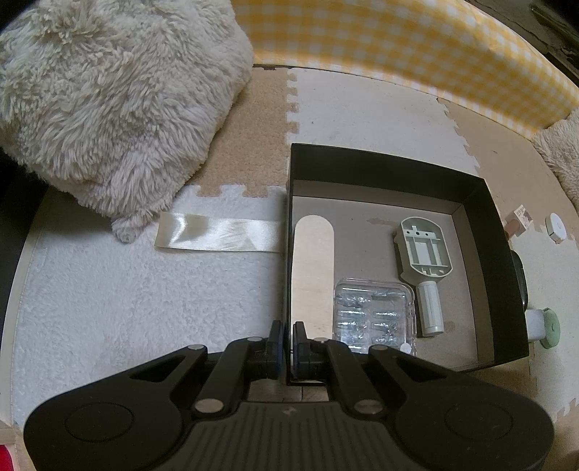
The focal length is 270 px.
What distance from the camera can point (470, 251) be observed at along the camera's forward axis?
0.235 meters

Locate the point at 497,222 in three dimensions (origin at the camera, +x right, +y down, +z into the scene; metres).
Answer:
(0.196, -0.039, 0.195)

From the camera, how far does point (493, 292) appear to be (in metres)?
0.198

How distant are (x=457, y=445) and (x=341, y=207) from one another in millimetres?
237

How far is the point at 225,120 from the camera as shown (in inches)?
11.89

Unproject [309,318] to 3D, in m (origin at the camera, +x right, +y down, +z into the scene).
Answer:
(0.016, 0.040, 0.197)

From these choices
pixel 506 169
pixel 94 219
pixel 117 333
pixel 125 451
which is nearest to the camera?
pixel 125 451

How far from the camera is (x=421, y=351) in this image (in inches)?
8.05

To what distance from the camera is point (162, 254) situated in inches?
8.78

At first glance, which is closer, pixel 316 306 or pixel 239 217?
pixel 316 306

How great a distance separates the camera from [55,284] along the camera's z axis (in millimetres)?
198

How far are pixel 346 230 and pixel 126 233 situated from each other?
0.205m

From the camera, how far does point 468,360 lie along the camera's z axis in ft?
0.666

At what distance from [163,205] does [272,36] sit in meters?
0.346

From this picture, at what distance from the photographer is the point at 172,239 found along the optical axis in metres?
0.220

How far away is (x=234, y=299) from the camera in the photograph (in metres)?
0.215

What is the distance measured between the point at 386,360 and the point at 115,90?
0.227 m

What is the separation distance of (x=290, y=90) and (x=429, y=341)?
14.66 inches

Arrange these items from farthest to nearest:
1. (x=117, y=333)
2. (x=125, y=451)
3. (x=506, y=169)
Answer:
(x=506, y=169) > (x=117, y=333) > (x=125, y=451)

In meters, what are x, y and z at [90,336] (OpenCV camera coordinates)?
(-0.175, 0.064, 0.186)

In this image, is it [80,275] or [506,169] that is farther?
[506,169]

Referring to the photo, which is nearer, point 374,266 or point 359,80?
point 374,266

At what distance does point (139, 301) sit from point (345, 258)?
0.184 meters
